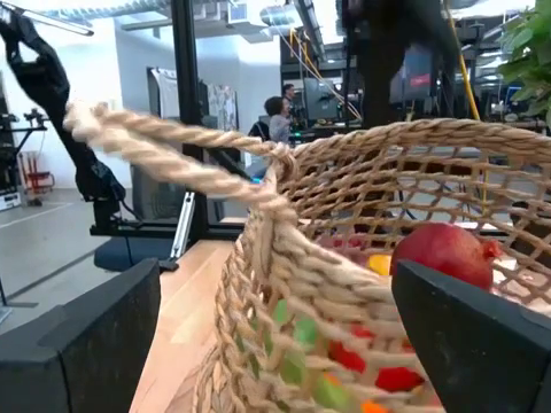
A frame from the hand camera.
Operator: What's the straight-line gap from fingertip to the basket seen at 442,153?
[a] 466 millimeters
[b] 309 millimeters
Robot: [b] 309 millimeters
